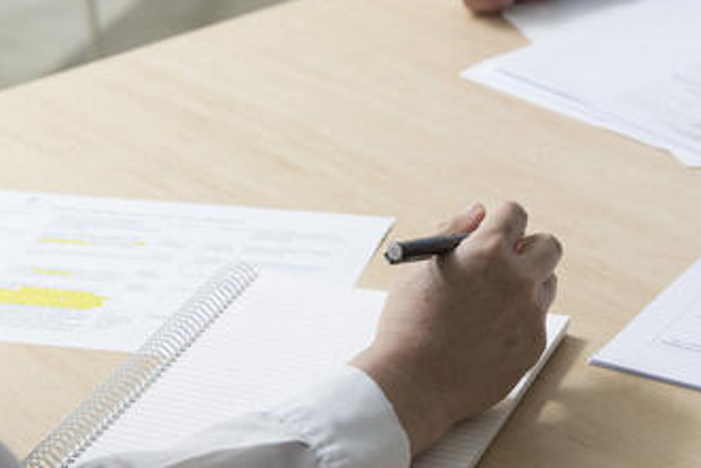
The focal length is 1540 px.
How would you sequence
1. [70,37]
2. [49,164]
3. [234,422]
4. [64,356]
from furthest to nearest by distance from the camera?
[70,37] → [49,164] → [64,356] → [234,422]

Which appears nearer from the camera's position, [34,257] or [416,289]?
[416,289]

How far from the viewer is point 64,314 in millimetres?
1279

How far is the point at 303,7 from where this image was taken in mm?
1865

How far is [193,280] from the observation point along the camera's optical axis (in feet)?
4.25

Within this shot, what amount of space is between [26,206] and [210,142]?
19cm

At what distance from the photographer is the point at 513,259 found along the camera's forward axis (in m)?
1.14

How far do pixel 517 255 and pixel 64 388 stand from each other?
0.35m

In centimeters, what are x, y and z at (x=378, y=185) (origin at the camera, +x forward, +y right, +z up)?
(144, 3, 5)

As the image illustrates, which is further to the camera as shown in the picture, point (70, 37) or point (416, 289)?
point (70, 37)

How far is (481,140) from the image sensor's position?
150 centimetres

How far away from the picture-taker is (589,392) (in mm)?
1124

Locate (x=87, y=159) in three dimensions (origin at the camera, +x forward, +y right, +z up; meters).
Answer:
(1.53, -0.25, 0.07)

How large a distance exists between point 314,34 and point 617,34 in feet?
1.14

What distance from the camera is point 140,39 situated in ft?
13.2

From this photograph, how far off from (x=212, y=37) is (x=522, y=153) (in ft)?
1.58

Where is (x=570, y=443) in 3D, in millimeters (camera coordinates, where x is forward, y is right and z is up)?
(1073, 154, -147)

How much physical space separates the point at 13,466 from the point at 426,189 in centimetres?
60

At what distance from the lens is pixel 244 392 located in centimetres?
113

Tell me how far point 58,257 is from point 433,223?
0.32 metres

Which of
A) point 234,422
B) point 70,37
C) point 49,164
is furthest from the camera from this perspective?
point 70,37

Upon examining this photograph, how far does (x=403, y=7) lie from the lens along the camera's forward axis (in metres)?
1.85

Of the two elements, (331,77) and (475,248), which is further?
(331,77)
